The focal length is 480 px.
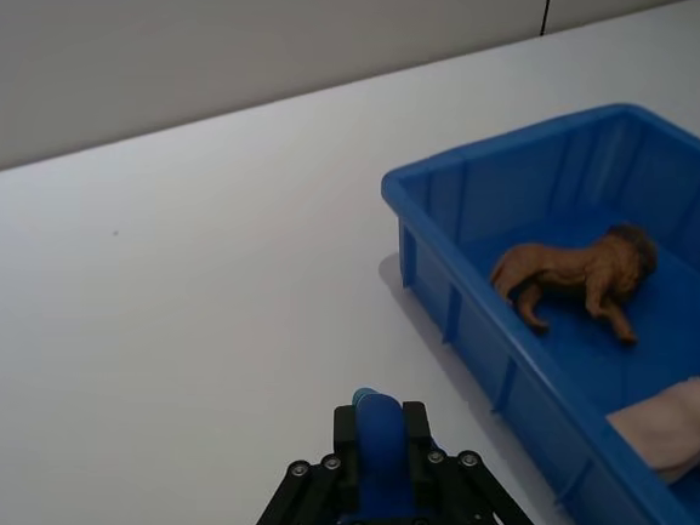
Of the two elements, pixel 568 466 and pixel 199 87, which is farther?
pixel 199 87

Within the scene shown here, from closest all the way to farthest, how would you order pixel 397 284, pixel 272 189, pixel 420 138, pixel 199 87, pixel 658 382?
pixel 658 382 < pixel 397 284 < pixel 272 189 < pixel 420 138 < pixel 199 87

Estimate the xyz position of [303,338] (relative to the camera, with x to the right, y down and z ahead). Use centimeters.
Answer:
(-2.6, 4.3, 26.9)

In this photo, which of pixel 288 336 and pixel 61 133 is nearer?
pixel 288 336

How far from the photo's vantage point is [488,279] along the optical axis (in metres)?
0.289

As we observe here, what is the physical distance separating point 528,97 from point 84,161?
0.411 metres

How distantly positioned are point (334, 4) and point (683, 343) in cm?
39.9

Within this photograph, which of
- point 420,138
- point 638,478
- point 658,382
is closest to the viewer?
point 638,478

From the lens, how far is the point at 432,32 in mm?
509

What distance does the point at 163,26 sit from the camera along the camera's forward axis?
0.402 m

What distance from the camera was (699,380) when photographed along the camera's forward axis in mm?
205

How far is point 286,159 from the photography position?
0.399 m

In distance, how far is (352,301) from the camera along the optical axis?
0.287 meters

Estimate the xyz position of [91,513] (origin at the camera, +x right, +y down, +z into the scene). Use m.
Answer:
(-0.114, 0.111, 0.210)

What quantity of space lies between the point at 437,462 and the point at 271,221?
230mm

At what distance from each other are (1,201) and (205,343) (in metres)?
0.239

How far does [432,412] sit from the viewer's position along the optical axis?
0.764 ft

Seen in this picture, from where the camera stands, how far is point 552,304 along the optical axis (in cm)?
27.0

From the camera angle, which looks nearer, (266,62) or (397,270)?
(397,270)

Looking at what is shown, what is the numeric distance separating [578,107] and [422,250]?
0.968 feet

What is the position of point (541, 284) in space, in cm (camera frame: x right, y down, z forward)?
(10.5, 1.2, 26.0)

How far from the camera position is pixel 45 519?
8.24 inches

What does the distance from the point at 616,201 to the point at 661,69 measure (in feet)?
0.880
